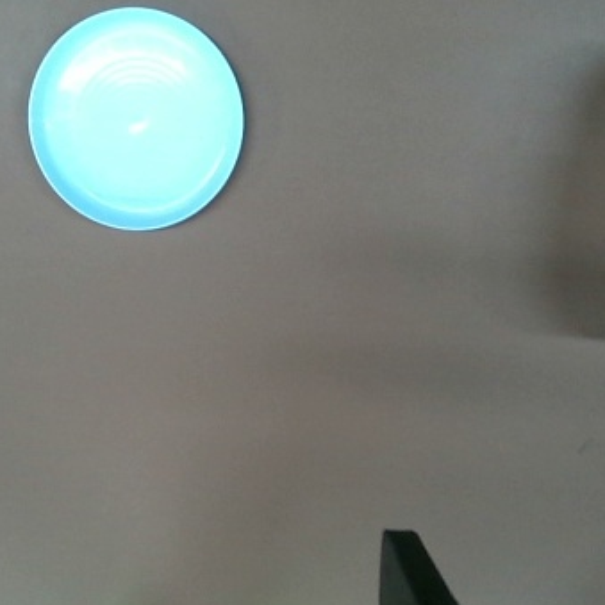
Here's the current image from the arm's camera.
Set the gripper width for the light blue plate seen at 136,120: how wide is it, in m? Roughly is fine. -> 0.18 metres
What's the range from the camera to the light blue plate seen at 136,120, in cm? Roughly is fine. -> That's 60 centimetres.
